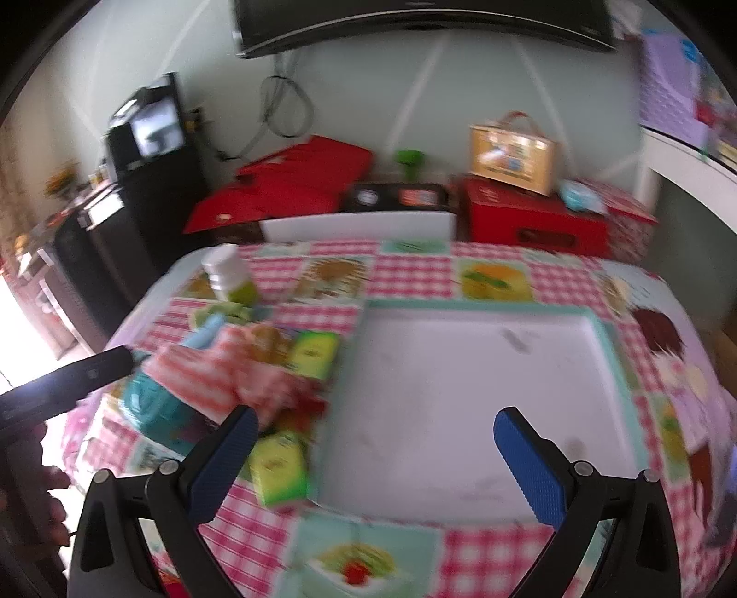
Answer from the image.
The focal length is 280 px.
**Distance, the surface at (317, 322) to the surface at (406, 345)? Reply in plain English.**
The 3D distance between the surface at (317, 322) and the surface at (406, 345) comes to 12 cm.

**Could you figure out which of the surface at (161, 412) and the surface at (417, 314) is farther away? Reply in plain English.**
In this photo, of the surface at (161, 412) and the surface at (417, 314), the more distant one is the surface at (417, 314).

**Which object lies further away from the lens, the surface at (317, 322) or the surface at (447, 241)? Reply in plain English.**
In terms of distance to the camera, between the surface at (317, 322) and the surface at (447, 241) the larger belongs to the surface at (447, 241).

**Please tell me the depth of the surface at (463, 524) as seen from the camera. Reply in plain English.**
The photo places the surface at (463, 524) at a depth of 17 cm.

